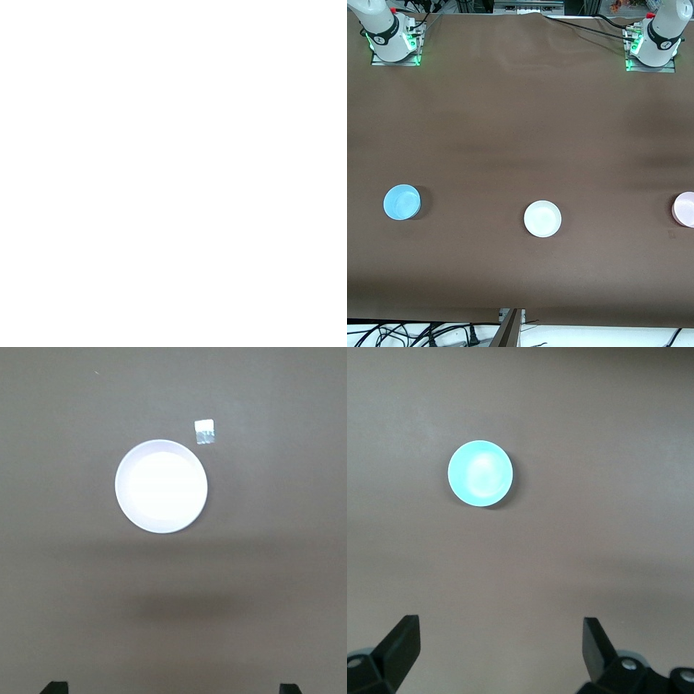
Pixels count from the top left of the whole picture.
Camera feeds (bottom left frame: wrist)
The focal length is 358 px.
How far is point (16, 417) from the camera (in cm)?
48.1
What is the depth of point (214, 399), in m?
0.48
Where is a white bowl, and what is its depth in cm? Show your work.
Location: (160, 485)
Opposite edges: (127, 453), (194, 520)
Size in pixels = √((194 − 127)² + (520 − 453)²) = 95 px
Actual size ≈ 13.0 cm
Distance = focal length × actual size ÷ size in pixels = 358 × 13.0 ÷ 95 = 49.0 cm
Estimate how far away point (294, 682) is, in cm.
58.1
